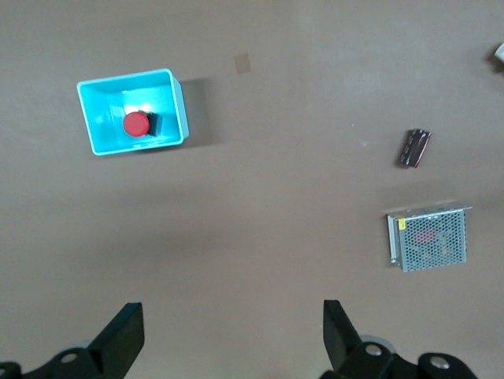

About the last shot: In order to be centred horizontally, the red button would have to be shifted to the right.
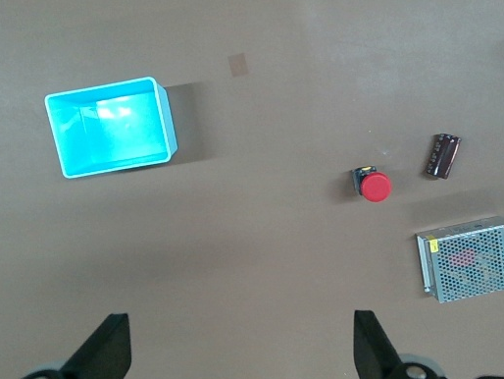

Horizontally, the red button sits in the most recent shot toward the right.
